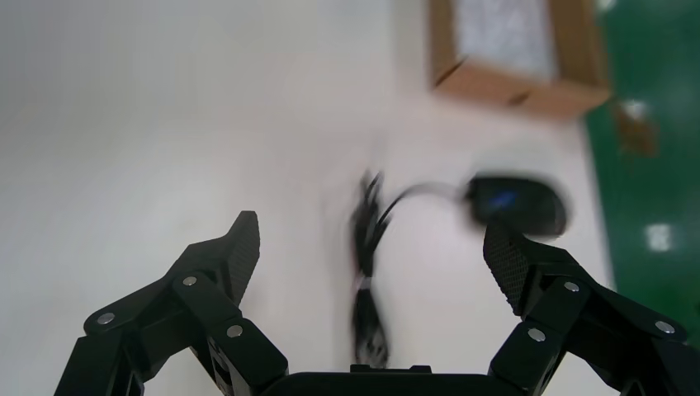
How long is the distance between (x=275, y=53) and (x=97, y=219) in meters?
0.207

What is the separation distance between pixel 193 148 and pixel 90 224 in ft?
0.310

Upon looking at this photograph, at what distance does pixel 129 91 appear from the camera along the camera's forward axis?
297 millimetres

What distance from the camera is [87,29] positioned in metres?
0.301

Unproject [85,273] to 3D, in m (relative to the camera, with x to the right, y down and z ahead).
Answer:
(-0.193, 0.052, 0.258)

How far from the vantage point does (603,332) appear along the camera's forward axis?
93 millimetres

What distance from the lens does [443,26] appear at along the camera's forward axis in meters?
0.368

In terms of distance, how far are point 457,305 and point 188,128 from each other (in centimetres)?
28.2

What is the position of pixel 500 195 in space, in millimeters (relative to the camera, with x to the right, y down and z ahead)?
(146, -7, 354)

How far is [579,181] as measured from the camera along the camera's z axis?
0.399 m

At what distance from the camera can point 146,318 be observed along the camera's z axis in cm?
9.0

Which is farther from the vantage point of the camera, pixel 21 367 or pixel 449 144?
pixel 449 144

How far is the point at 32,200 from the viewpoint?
0.261m

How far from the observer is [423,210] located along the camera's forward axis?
0.339 m

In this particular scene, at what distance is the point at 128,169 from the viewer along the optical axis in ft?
0.927

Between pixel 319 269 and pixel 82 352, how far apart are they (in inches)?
8.96

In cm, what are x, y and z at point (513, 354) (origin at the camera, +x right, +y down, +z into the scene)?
(3.4, 3.2, 7.5)

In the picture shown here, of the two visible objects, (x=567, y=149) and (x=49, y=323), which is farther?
(x=567, y=149)

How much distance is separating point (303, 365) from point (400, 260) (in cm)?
11.9

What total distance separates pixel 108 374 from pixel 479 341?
314 millimetres

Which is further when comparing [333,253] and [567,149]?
[567,149]
